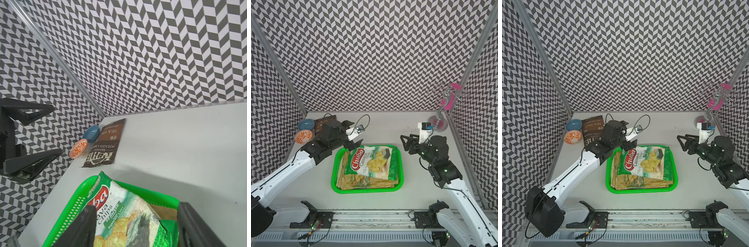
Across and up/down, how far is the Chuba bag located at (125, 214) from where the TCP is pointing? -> left by 5 mm, then down by 199 mm
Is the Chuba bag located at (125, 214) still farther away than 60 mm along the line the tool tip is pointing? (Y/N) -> Y
